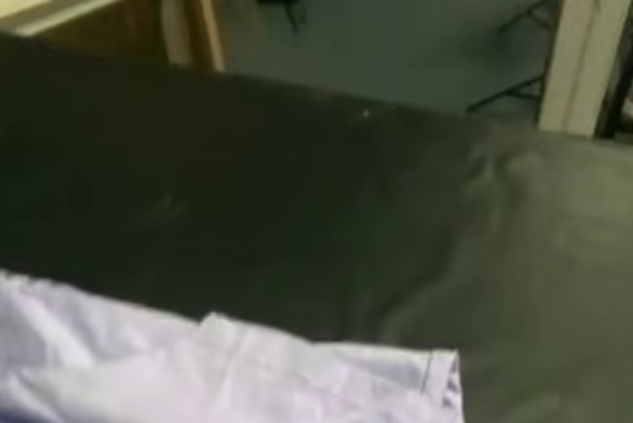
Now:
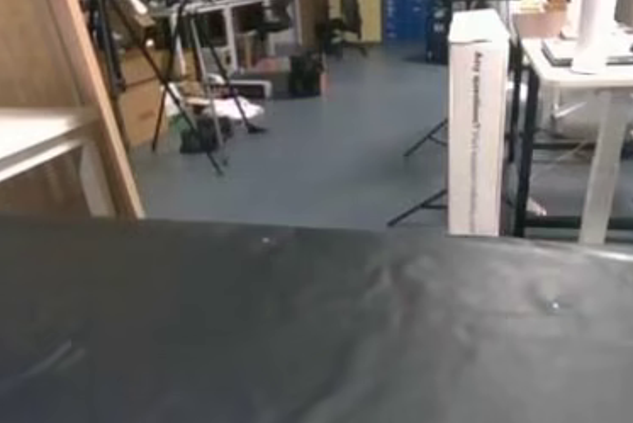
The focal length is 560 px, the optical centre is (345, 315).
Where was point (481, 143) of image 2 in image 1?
[595, 30]
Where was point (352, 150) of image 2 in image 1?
[439, 19]
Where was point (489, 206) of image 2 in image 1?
[590, 103]
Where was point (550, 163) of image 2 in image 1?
out of view
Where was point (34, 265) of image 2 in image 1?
[131, 112]
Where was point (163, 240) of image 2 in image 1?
[259, 101]
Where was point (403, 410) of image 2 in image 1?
[498, 310]
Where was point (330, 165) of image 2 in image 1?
[413, 34]
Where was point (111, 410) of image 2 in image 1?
[212, 269]
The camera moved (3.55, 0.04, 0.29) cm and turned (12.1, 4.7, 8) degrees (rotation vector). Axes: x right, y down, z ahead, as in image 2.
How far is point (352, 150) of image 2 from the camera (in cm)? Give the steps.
In image 1: (439, 19)
Lens distortion: small
Without the rotation = (439, 19) rotated by (-12.1, -4.7, -8) degrees = (356, 152)
Shift in x = 356 - 352 = 4 px, too small to triangulate
Estimated depth ≈ 353.8 cm
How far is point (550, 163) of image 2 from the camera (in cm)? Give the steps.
In image 1: out of view, so can't triangulate
Estimated depth ≈ 308.8 cm
